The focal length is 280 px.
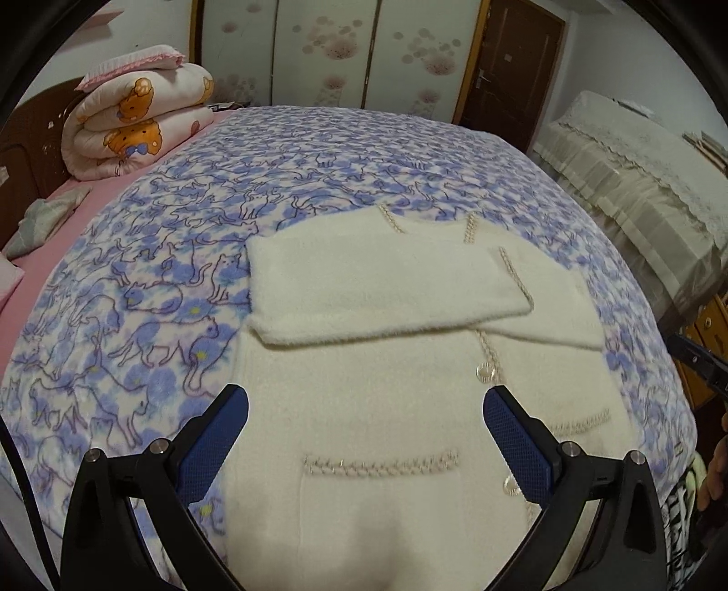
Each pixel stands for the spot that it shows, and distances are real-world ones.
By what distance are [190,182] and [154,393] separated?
1.748 feet

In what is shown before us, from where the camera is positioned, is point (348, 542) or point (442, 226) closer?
point (348, 542)

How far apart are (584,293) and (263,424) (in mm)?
570

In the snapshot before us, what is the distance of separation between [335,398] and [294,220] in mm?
329

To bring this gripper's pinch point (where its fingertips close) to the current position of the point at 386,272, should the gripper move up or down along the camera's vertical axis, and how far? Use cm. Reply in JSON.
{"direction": "up", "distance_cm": 8.6}

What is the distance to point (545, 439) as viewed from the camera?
68 millimetres

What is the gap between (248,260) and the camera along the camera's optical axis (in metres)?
0.360

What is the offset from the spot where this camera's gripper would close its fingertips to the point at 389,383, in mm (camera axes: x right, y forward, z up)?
(28, 154, -42)

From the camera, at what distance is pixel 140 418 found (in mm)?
216

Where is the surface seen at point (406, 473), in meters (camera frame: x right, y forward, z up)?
(0.041, 0.226, -0.152)

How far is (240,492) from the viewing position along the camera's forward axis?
0.620ft

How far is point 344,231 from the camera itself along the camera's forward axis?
0.436 meters

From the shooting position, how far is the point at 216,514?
17.7cm

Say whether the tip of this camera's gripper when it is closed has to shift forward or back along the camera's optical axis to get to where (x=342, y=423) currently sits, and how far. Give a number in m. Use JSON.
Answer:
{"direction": "forward", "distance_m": 0.121}

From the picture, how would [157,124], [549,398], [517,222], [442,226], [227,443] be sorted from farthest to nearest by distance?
[157,124], [517,222], [442,226], [549,398], [227,443]

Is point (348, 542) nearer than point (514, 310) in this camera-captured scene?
Yes

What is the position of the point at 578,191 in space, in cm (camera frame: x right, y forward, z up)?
(121.2, 111.9, 66.0)

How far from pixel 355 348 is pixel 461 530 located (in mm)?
224

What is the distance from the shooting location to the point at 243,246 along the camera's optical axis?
413mm

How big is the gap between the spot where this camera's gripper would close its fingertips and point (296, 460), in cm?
14.7

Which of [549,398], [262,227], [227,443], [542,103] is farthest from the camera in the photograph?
[542,103]

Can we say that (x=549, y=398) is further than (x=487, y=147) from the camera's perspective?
No

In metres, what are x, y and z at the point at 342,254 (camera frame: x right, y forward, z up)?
(-0.029, 0.398, 0.078)

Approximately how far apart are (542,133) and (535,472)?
2.253 metres

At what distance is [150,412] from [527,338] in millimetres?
481

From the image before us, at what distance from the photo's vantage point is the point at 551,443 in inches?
2.58

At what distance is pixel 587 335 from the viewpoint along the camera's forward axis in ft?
1.170
